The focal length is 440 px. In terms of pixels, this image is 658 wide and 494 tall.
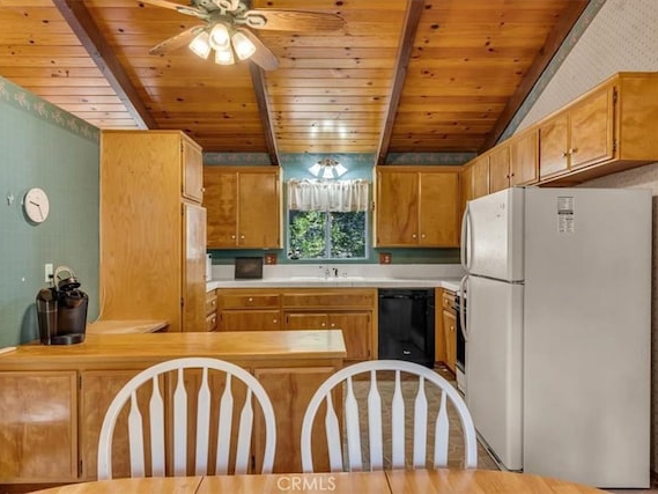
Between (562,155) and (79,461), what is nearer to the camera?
(79,461)

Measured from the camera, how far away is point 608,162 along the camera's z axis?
7.83ft

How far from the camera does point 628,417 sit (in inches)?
90.6

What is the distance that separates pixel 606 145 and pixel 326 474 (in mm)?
2248

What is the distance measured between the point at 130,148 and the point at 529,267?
8.77 feet

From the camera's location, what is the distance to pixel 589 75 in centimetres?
307

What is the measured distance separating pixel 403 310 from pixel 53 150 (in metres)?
3.26

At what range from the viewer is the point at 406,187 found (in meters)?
4.87

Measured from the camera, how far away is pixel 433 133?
15.7 feet

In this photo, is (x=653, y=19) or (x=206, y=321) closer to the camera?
(x=653, y=19)

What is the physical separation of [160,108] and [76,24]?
1165 mm

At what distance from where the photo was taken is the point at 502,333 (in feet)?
8.05

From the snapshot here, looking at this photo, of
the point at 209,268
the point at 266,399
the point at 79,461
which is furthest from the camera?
the point at 209,268

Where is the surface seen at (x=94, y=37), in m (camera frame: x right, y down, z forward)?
(-1.80, -1.61, 3.43)

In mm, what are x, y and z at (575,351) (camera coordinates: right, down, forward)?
(1313, 555, 2328)

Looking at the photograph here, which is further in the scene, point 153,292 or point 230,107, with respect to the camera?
point 230,107

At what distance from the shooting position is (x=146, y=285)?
3.08 m

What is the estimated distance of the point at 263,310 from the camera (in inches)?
177

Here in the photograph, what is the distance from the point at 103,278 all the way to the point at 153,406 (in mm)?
2077

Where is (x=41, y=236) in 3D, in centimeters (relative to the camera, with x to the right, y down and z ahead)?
(-159, -6, 248)

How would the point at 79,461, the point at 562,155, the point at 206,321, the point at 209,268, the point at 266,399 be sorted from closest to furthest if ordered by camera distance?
the point at 266,399 < the point at 79,461 < the point at 562,155 < the point at 206,321 < the point at 209,268

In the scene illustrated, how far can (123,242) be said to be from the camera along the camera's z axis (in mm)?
3088

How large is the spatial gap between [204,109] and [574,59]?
10.7 ft
